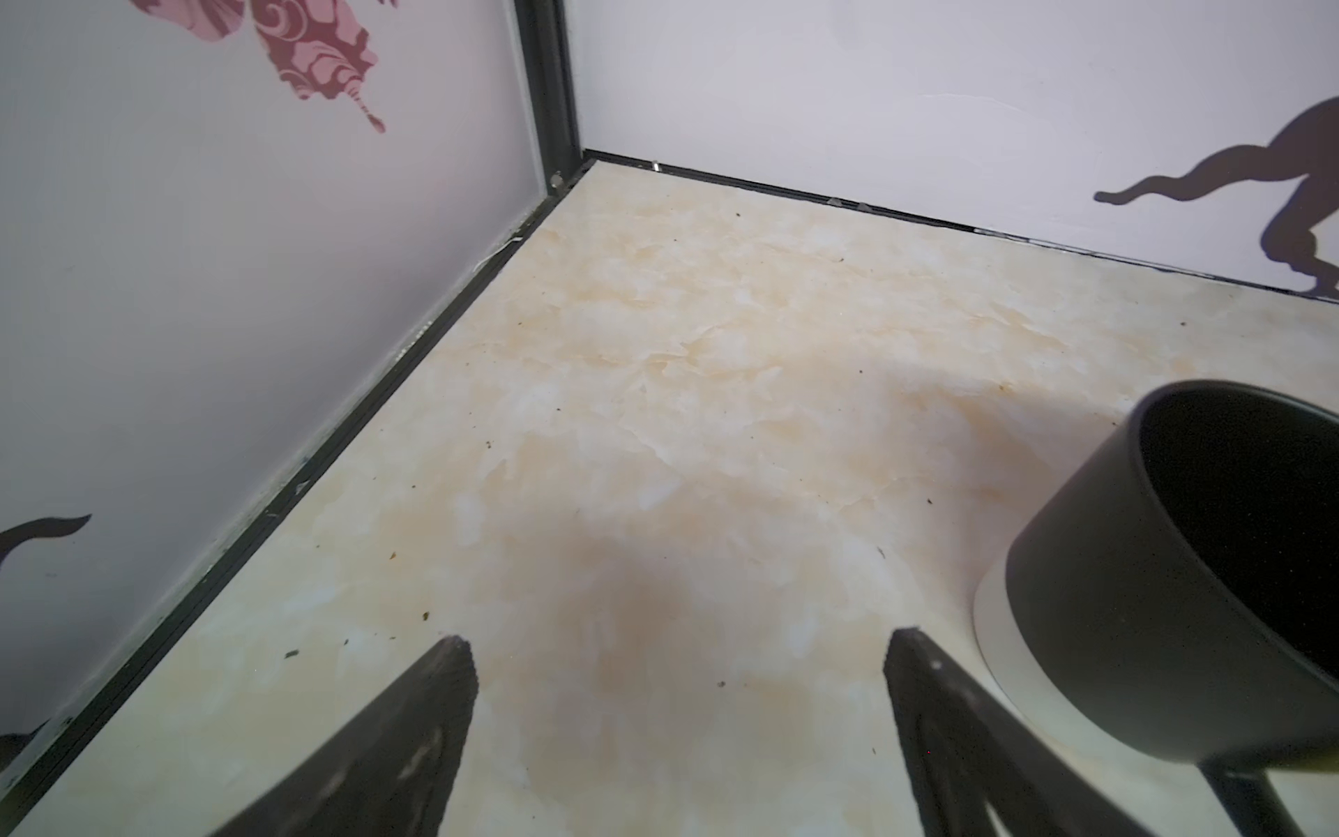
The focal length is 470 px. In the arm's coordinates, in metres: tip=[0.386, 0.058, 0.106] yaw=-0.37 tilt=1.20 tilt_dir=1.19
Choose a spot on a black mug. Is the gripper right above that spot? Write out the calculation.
Black mug: pixel (1160, 597)
Spot straight below the gripper: (666, 747)
Offset right in the image: about 0.122 m
Offset up in the image: about 0.017 m
Image right, in the arm's axes = (cos(yaw), sin(yaw)) = (cos(-0.37), sin(-0.37)) = (0.932, -0.362)
Image up, in the arm's axes = (-sin(yaw), cos(yaw)) = (0.362, 0.932)
Move = offset right * image right + offset up * image up = 0.122 * (0.932, -0.362) + 0.017 * (0.362, 0.932) = (0.120, -0.028) m
Goal = tip + move = (0.386, 0.058) + (0.120, -0.028) = (0.506, 0.030) m
Distance to move = sqrt(0.120^2 + (-0.028)^2) = 0.123 m
Lined up (within 0.02 m)? 0.123 >= 0.02, so no
